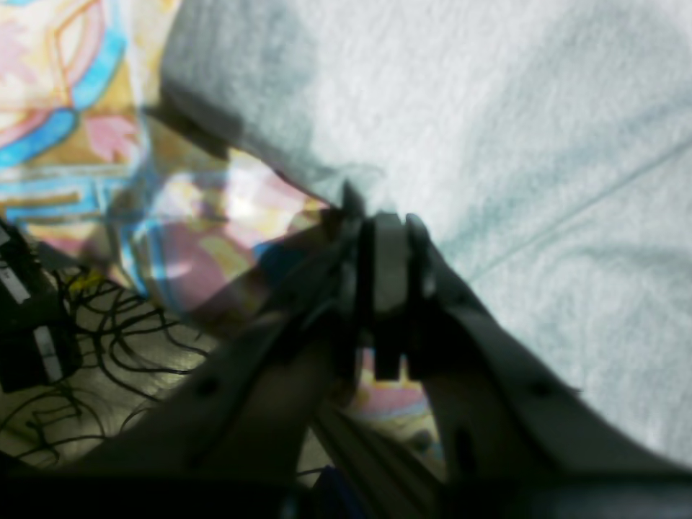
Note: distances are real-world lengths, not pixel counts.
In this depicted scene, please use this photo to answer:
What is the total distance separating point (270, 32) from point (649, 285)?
19.6 cm

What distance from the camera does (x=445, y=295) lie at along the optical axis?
8.3 cm

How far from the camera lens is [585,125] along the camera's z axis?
6.28 inches

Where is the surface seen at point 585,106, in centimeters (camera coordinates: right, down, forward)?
(10.3, -6.6, 15.9)

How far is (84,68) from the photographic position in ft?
0.332

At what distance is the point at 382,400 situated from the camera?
126mm

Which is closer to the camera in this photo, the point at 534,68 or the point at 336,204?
the point at 336,204

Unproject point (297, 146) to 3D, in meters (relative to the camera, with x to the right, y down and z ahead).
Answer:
(-0.014, -0.034, 0.119)

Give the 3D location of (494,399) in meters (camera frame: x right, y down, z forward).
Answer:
(0.024, 0.023, 0.061)

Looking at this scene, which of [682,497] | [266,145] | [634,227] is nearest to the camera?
[682,497]

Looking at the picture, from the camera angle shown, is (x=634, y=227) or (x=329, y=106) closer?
(x=329, y=106)

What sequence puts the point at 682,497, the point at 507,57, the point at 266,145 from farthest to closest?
1. the point at 507,57
2. the point at 266,145
3. the point at 682,497

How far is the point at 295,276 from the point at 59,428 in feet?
2.877

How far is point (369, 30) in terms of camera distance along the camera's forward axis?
0.124m

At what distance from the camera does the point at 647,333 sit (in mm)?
177

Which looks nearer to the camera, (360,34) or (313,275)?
(313,275)

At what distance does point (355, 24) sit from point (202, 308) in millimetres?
97

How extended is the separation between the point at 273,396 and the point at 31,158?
84 mm

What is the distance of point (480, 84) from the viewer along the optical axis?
5.52 inches

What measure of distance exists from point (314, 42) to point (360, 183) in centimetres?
4.3

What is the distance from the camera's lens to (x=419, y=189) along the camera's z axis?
133mm

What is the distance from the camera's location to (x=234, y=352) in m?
0.070
